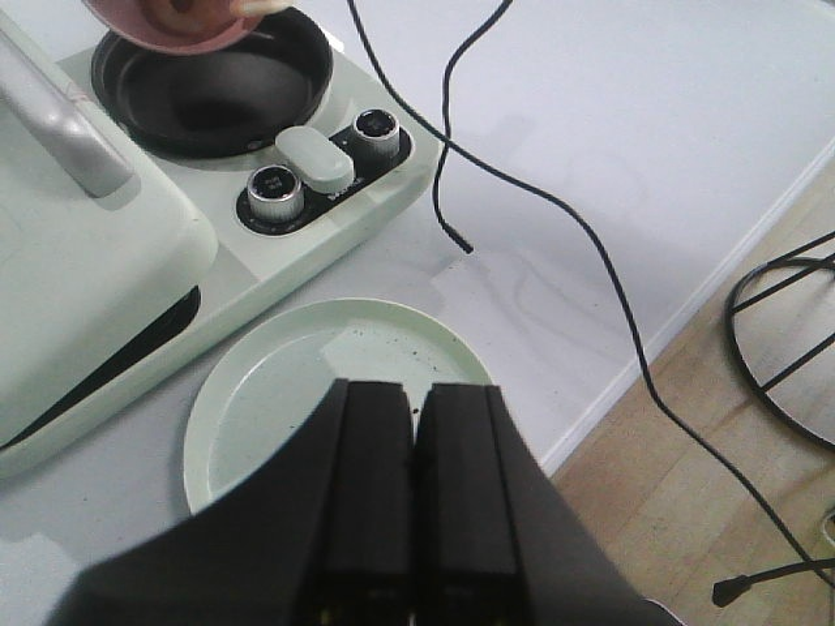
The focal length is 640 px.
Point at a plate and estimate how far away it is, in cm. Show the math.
Pixel: (268, 384)
Edges: (185, 433), (446, 328)
Span in pixels = √((446 - 185)² + (433 - 328)²) = 281 px
Physical span ≈ 16.8 cm
Distance = focal length · physical span / span in pixels = 640 · 16.8 / 281 = 38.3 cm
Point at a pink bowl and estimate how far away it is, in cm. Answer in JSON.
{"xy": [175, 29], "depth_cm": 38.4}
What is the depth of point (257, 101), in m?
0.477
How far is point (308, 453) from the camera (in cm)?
8.8
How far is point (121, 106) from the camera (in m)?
0.452
